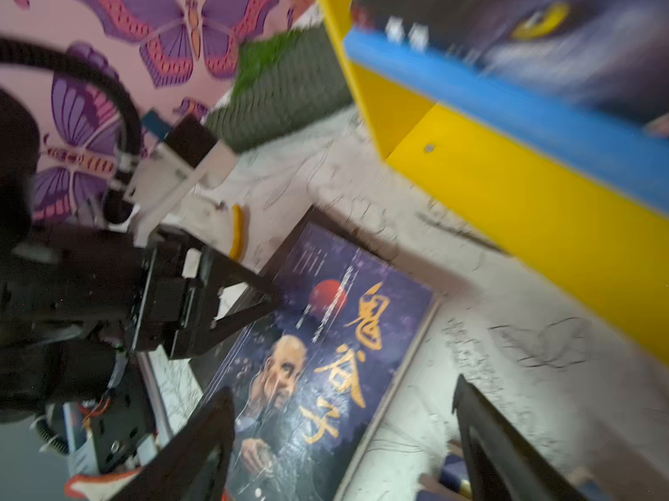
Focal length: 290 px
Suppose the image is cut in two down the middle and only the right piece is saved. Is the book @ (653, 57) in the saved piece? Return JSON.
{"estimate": "yes"}

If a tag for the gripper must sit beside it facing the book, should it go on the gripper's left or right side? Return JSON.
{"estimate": "right"}

